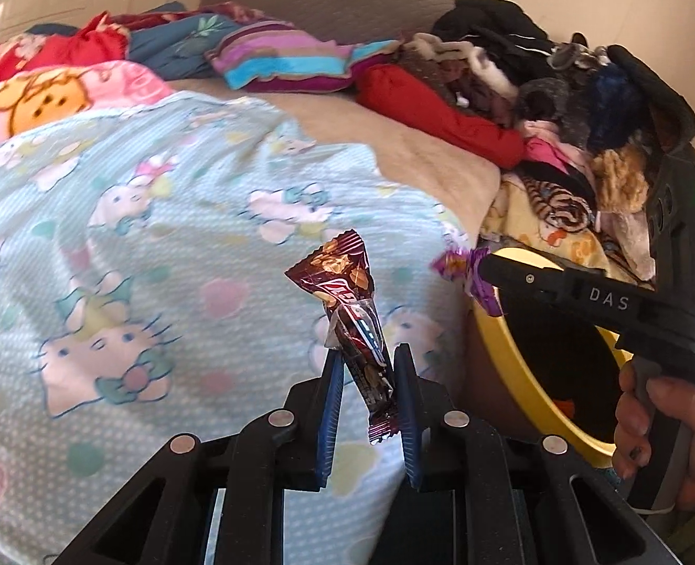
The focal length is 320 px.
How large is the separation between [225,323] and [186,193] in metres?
0.16

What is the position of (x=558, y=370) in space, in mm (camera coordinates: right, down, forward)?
(298, 126, 376)

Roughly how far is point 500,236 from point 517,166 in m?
0.26

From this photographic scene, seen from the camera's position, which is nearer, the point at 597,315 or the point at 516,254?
the point at 597,315

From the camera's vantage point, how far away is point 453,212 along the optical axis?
459mm

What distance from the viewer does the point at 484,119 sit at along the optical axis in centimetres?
79.1

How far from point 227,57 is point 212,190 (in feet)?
1.66

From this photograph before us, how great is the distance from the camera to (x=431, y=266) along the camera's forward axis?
0.31 metres

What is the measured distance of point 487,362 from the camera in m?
0.24

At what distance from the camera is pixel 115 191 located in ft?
0.79

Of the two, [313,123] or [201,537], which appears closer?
[201,537]

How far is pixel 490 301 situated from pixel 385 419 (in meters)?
0.13

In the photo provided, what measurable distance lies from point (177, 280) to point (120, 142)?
239 mm

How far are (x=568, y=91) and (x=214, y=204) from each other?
3.276 feet

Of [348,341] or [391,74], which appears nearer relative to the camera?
[348,341]

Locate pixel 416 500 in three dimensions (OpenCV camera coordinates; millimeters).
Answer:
(41, 135, 163)

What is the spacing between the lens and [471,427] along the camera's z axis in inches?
2.74

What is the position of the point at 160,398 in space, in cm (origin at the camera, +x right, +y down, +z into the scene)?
(-10.0, 6.1, 14.3)

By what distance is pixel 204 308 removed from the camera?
0.20m

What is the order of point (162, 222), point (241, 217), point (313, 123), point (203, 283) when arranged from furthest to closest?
point (313, 123), point (241, 217), point (162, 222), point (203, 283)

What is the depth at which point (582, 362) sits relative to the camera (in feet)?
1.13

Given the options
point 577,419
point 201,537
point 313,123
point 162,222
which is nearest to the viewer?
point 201,537

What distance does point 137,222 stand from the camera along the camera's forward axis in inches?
9.03
